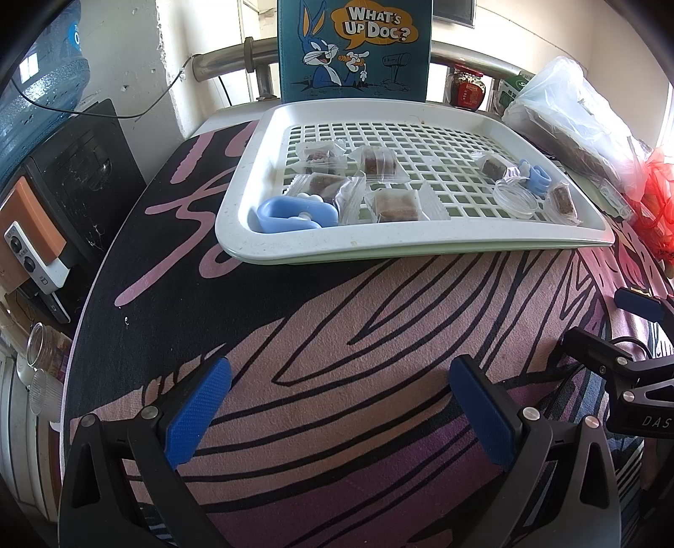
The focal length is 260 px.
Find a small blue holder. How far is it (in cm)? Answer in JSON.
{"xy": [274, 213], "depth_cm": 13.6}
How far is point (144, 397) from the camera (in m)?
0.096
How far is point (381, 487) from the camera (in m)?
0.079
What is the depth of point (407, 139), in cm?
23.5
